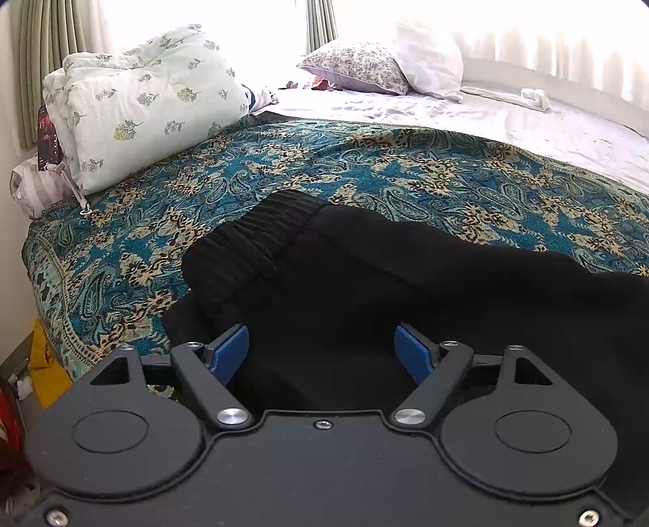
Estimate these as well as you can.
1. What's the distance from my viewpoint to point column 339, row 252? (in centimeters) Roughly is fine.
About 19cm.
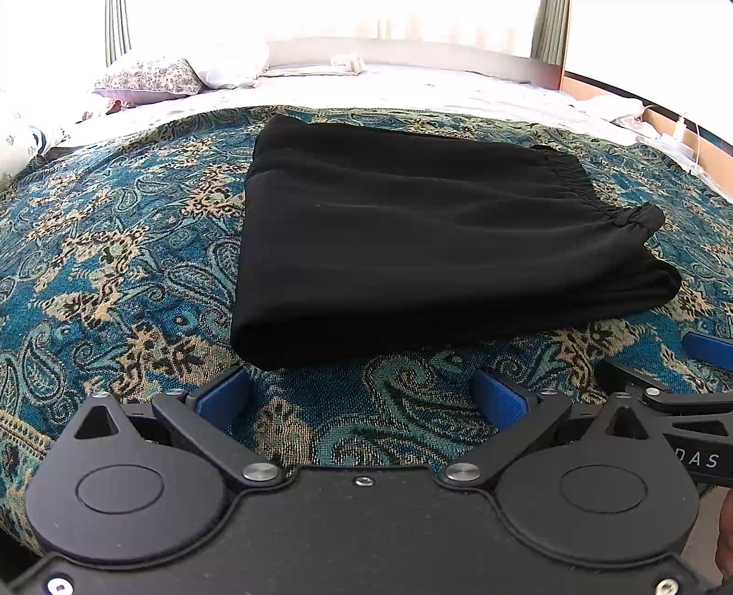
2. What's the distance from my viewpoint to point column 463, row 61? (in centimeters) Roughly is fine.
About 138cm.
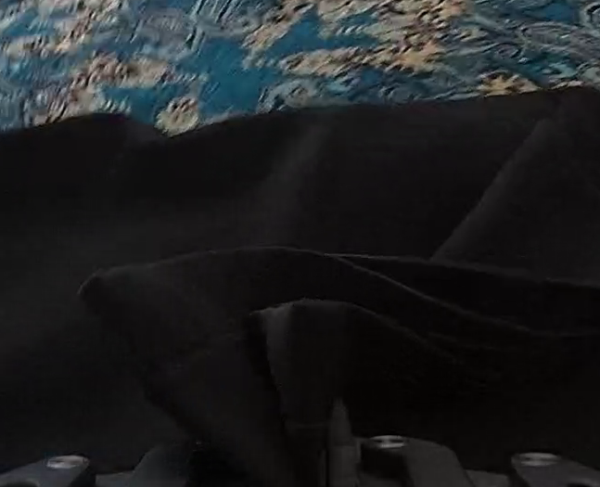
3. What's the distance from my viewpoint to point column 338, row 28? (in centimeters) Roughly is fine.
About 37cm.
